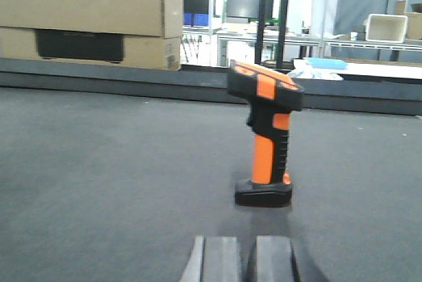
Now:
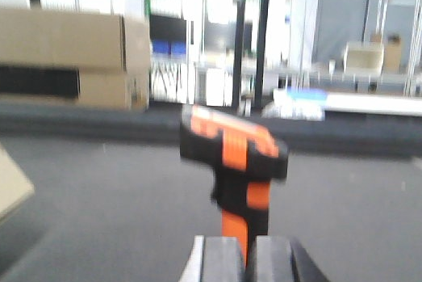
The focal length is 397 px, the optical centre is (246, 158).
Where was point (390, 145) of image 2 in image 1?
[400, 103]
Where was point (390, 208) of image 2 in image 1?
[394, 158]
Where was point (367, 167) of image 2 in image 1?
[376, 124]
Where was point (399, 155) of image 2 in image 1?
[408, 113]
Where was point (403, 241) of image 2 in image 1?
[402, 184]
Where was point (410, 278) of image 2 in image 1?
[405, 212]
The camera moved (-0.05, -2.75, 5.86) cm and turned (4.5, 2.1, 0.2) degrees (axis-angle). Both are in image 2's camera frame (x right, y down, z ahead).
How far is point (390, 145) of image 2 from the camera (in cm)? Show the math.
In image 1: (400, 103)
Lens distortion: small
Corrected for the turn = (400, 103) rotated by (-4.5, -2.1, -0.2) degrees = (382, 135)
Parallax in y = 135 - 145 = -10 px
Pixels from centre = 135 - 158 = -23 px
Depth = (focal length · move down - pixels from centre · move ahead) / parallax = (397 · (-2.75) - (-23) · 5.86) / (-10) = (-1091.75 - (-134.78)) / (-10) = -956.97 / (-10) = 95.7 cm
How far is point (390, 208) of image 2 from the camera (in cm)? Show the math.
In image 1: (394, 158)
Lens distortion: small
Corrected for the turn = (394, 158) rotated by (-4.5, -2.1, -0.2) degrees = (378, 189)
Parallax in y = 189 - 208 = -19 px
Pixels from centre = 189 - 158 = 31 px
Depth = (focal length · move down - pixels from centre · move ahead) / parallax = (397 · (-2.75) - 31 · 5.86) / (-19) = (-1091.75 - 181.66) / (-19) = -1273.41 / (-19) = 67.0 cm
